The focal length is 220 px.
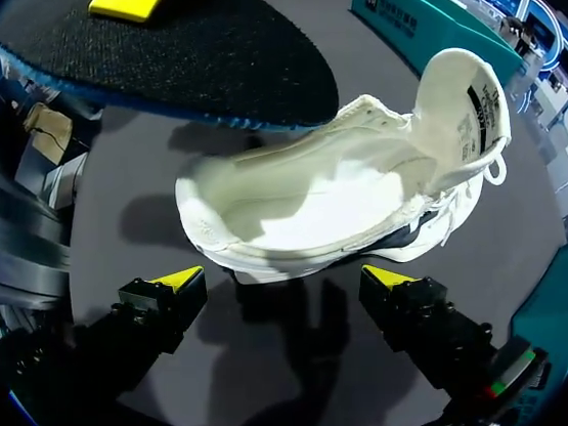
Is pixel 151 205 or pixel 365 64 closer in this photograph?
pixel 151 205

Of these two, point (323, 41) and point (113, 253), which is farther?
point (323, 41)

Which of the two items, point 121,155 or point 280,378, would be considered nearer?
point 280,378

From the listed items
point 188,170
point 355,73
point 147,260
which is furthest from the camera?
point 355,73

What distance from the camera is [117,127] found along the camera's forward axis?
268mm

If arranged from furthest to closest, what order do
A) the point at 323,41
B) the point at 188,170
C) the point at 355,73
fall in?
the point at 323,41 → the point at 355,73 → the point at 188,170

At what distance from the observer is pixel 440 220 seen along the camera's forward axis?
14.9cm

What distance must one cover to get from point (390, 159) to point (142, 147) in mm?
306

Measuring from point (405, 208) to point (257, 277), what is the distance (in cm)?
13.8

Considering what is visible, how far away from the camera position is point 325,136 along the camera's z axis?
0.423 ft

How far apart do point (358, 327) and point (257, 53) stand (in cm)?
21.3

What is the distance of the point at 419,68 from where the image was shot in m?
0.270

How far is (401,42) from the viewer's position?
0.911 feet

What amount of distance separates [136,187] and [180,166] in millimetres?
68

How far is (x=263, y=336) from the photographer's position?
6.89 inches

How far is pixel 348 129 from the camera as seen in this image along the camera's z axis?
0.127m

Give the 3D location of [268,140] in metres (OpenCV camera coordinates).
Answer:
(-0.018, -0.083, 0.240)

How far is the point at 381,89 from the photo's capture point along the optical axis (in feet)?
0.868

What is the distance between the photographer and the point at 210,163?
10.0cm

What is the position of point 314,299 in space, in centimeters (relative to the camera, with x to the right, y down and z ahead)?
(2.7, 7.9, 18.4)

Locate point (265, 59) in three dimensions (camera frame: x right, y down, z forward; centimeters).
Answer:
(-0.7, -5.4, 6.3)

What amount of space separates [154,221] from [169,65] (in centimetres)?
21.6

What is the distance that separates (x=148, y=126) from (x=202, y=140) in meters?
0.109
